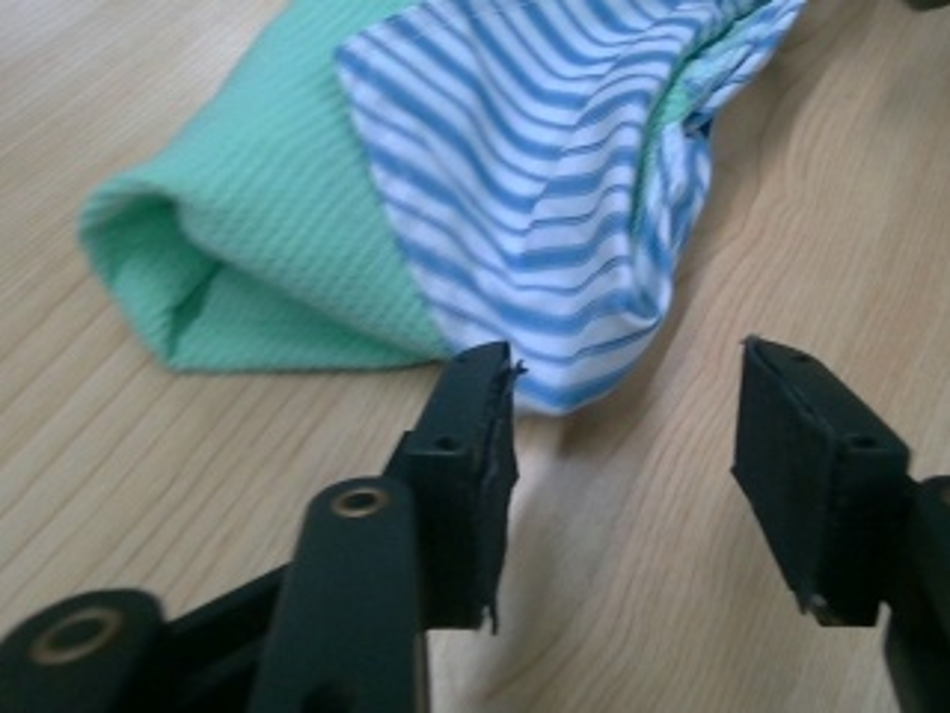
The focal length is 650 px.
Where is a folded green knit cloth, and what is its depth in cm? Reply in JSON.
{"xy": [253, 224], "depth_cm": 12.8}
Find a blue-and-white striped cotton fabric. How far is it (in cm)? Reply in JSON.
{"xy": [526, 164], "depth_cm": 16.0}
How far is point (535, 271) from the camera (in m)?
0.14
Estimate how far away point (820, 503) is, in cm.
7.3
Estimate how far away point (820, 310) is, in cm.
15.4
